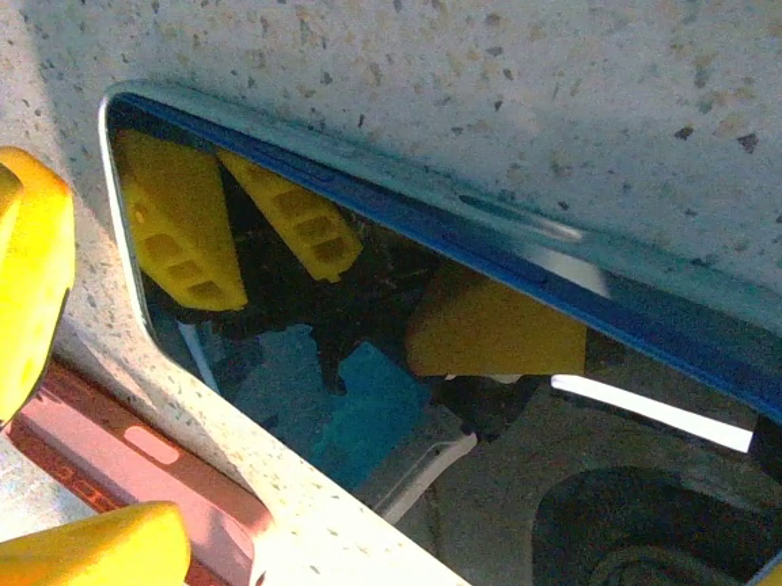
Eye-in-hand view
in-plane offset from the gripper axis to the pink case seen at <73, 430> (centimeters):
15.6 to the left, 6.5 down
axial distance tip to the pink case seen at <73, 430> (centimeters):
11.3
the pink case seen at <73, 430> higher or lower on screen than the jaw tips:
higher
